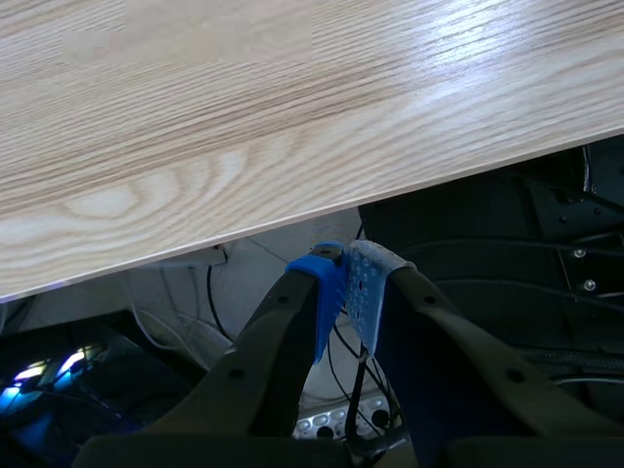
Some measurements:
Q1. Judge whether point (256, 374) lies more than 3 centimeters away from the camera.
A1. Yes

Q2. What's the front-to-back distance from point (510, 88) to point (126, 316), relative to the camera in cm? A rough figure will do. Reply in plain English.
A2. 82 centimeters farther.

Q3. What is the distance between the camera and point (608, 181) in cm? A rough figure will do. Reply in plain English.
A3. I'd estimate 35 centimeters.

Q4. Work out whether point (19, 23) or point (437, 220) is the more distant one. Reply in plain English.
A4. Point (437, 220) is the more distant one.

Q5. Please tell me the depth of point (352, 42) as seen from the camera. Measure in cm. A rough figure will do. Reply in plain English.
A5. Roughly 16 centimeters from the viewpoint.

